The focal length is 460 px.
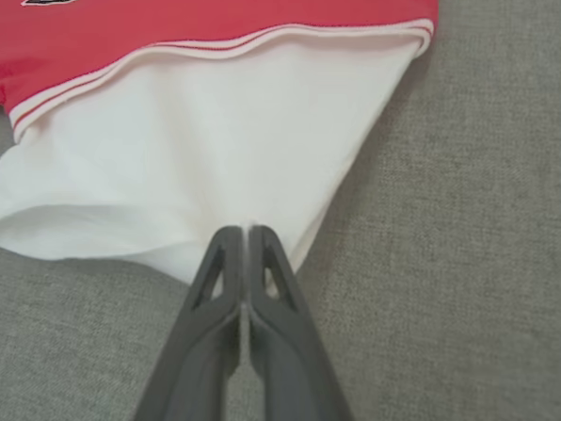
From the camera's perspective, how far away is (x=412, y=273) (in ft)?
0.426

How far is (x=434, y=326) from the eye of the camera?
0.122 m

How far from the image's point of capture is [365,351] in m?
0.122

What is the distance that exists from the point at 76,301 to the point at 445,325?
109 millimetres

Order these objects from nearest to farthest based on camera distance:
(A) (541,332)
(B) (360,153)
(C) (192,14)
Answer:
(A) (541,332)
(B) (360,153)
(C) (192,14)

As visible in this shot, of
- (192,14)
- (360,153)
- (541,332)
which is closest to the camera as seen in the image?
(541,332)

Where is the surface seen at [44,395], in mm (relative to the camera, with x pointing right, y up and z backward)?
(-69, -54, -133)

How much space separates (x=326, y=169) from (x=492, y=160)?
5.0 cm

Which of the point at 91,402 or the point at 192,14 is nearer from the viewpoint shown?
the point at 91,402

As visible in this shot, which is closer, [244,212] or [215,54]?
[244,212]

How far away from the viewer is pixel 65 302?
5.69 inches

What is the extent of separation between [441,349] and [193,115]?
102mm

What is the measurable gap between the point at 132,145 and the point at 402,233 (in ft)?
0.292

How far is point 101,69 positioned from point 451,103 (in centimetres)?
12.7

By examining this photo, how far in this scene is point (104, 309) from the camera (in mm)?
141

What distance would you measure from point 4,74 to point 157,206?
4.56 inches

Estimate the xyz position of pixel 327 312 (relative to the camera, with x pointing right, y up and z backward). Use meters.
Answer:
(0.012, -0.028, -0.129)

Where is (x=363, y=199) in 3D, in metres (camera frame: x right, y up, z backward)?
(0.025, 0.003, -0.142)

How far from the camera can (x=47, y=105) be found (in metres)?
0.165

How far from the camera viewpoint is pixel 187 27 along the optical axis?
18.0 centimetres

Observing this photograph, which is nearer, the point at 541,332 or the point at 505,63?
the point at 541,332

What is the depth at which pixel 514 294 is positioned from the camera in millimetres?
122

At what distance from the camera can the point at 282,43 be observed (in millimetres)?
164
